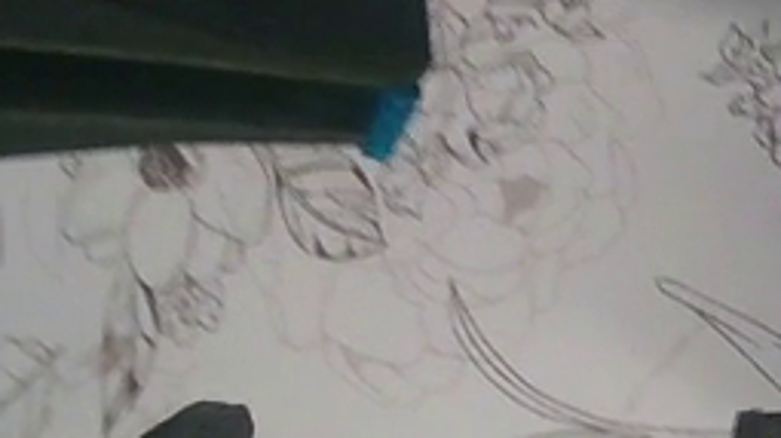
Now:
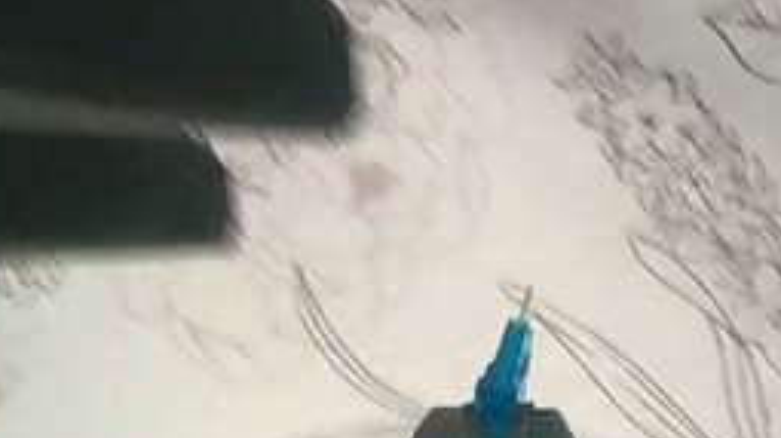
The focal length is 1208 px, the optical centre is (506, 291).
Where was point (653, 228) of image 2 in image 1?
out of view
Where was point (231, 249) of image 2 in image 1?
[384, 272]
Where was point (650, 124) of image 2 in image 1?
out of view
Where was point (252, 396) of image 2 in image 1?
[407, 414]
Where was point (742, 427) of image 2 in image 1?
out of view
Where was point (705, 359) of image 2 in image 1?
out of view
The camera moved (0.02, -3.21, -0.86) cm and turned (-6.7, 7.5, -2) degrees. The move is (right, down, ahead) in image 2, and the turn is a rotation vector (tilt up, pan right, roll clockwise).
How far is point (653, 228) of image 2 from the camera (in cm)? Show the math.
Same point in image 1: out of view, so can't triangulate
Depth by eye ≈ 27.0 cm
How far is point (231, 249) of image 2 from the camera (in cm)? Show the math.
Same point in image 1: (384, 272)
Lens distortion: small
Without the rotation = (384, 272) rotated by (6.7, -7.5, 2) degrees = (222, 120)
Parallax in y = 120 - 249 = -129 px
Pixels from centre = 120 - 291 = -171 px
Depth = (focal length × move down - pixels from centre × move ahead) / parallax = (1208 × (-3.21) - (-171) × (-0.86)) / (-129) = (-3877.68 - 147.06) / (-129) = -4024.74 / (-129) = 31.2 cm
